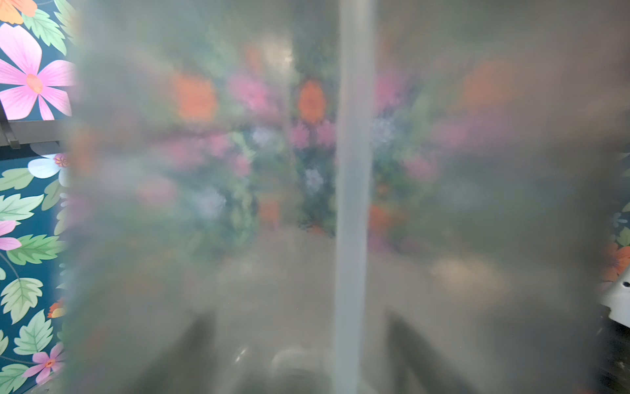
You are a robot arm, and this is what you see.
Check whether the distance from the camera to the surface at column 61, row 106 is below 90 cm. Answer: Yes
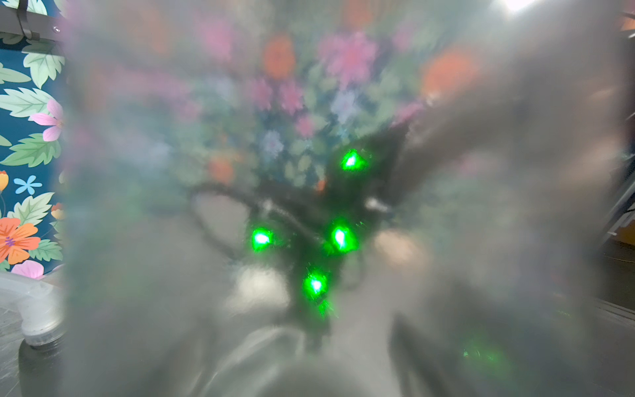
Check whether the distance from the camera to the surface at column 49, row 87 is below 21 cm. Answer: No
